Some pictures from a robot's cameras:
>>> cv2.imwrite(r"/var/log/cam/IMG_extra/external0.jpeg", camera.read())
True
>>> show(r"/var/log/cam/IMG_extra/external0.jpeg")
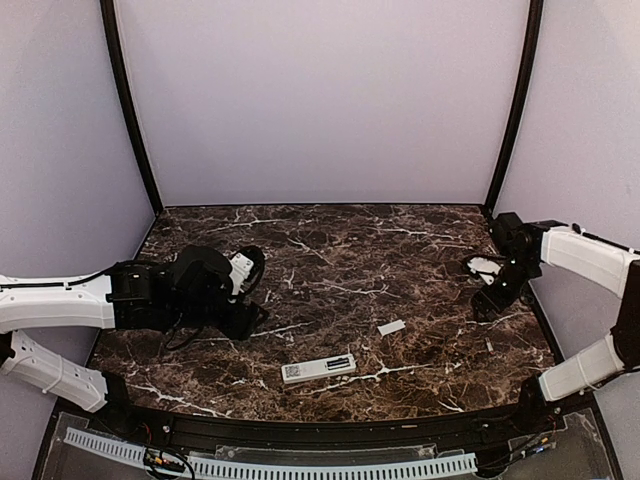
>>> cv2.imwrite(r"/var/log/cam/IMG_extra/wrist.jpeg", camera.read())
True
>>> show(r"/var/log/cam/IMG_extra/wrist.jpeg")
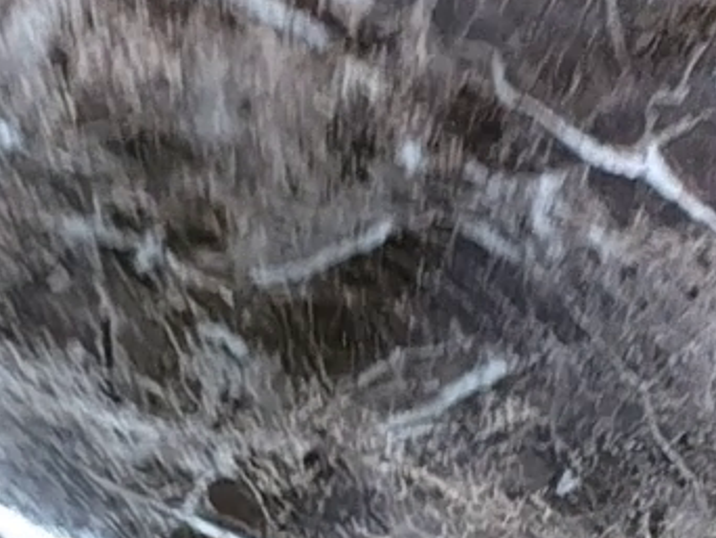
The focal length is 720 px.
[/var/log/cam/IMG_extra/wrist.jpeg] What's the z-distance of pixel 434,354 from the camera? Approx. 20.4 cm.
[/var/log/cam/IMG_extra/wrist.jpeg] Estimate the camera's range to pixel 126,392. Approx. 18.8 cm.
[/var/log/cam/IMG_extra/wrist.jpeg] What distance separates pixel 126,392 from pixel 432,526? Approx. 9.9 cm.
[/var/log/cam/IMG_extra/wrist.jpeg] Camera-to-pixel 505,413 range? Approx. 20.9 cm.
